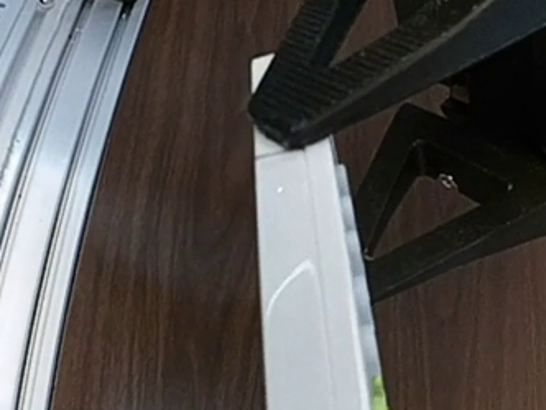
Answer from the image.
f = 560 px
[request] Looking at this photo, what's the depth of the spot at pixel 178,32? Tell me briefly.
[reply] It's roughly 409 millimetres from the lens.
[request] Looking at this photo, what's the depth of the spot at pixel 306,46? Tell me briefly.
[reply] It's roughly 109 millimetres from the lens.
[request] Looking at this photo, what's the depth of the spot at pixel 260,35? Tell me briefly.
[reply] It's roughly 440 millimetres from the lens.
[request] Looking at this photo, what's the depth of the spot at pixel 50,259? Tell me briefly.
[reply] It's roughly 309 millimetres from the lens.
[request] Looking at this photo, what's the depth of the spot at pixel 453,323? Tell me briefly.
[reply] It's roughly 408 millimetres from the lens.
[request] Looking at this photo, what's the depth of the spot at pixel 321,267? Tell me briefly.
[reply] It's roughly 84 millimetres from the lens.
